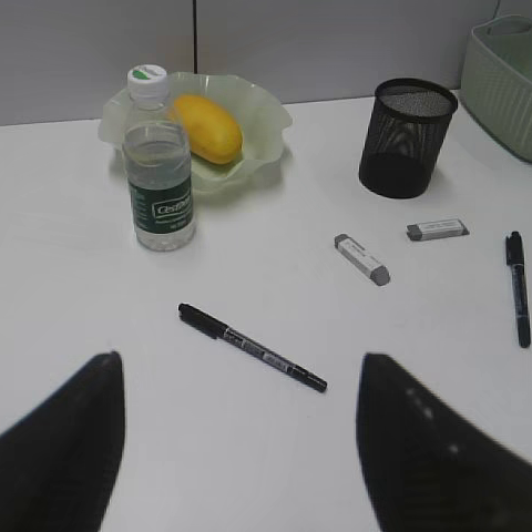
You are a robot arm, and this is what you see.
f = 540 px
Input: Centring the bottle horizontally in the frame: does it need to travel right or left?
Output: right
Input: Does the bottle have a width smaller than 0.1 m? Yes or no?
Output: yes
Input: In camera terms, the target is the bottle @ (156, 149): what left/right, up/down and forward/back move should the mango @ (211, 126) make to get there? In m, please.
Output: 0.041 m left, 0.051 m down, 0.146 m back
